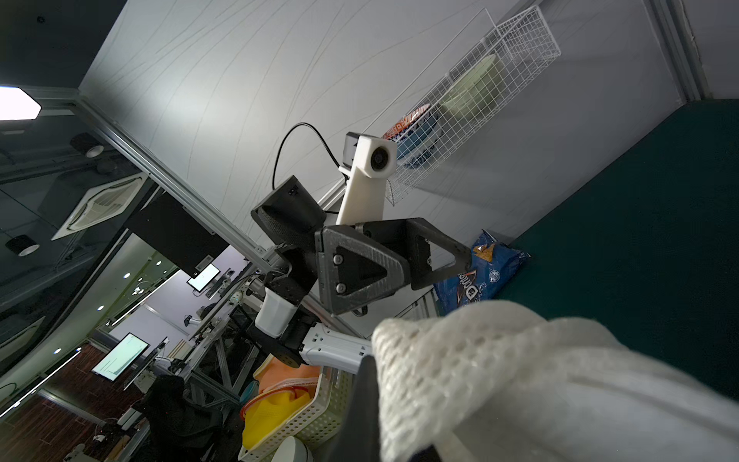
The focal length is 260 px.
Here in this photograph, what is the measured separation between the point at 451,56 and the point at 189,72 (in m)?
0.57

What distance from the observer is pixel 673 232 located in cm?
43.4

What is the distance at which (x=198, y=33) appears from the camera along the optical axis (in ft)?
1.76

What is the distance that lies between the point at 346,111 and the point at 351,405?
60.1cm

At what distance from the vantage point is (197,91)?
1.901 feet

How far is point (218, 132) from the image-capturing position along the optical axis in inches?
24.16

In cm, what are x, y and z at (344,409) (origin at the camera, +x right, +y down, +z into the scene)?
(-9.0, 45.1, 67.7)

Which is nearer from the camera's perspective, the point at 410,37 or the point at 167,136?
the point at 410,37

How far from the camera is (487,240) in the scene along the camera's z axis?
0.69 metres

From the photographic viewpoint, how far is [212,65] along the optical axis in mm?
559

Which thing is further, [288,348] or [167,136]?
[167,136]

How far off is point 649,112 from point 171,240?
1324 mm

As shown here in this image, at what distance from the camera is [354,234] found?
189 mm

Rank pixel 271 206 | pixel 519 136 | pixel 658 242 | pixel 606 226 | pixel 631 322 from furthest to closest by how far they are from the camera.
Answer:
pixel 519 136 → pixel 606 226 → pixel 658 242 → pixel 631 322 → pixel 271 206

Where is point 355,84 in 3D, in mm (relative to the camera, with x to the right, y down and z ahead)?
(-52, -290, 574)

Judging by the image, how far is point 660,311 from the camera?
375 millimetres

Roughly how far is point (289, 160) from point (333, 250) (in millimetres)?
504

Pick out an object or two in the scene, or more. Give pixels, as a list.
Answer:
- mesh (499,372)
